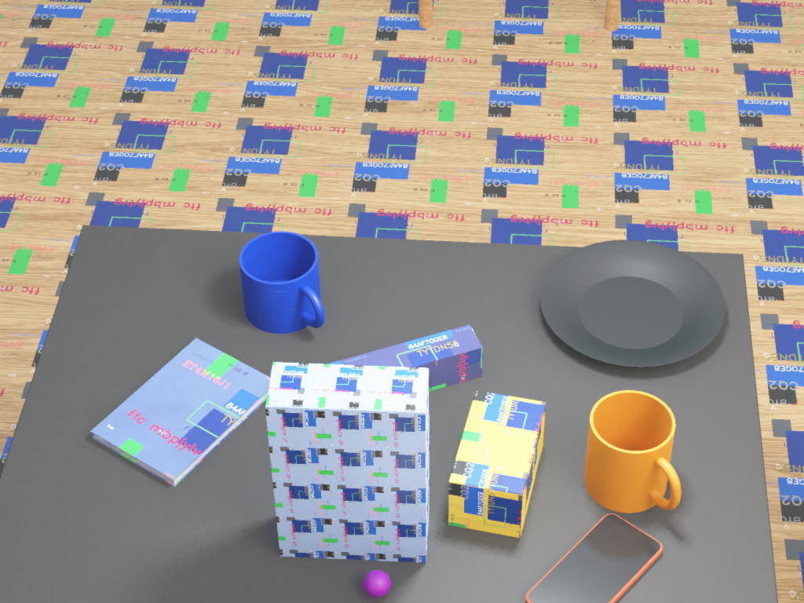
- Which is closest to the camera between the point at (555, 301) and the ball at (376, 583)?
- The ball at (376, 583).
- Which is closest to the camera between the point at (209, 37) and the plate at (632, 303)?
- The plate at (632, 303).
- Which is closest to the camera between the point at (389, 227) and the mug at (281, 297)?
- The mug at (281, 297).
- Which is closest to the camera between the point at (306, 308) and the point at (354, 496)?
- The point at (354, 496).
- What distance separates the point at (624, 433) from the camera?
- 175 cm.
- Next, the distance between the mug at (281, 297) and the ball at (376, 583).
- 39 cm.
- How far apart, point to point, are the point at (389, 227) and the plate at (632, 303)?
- 111 cm.
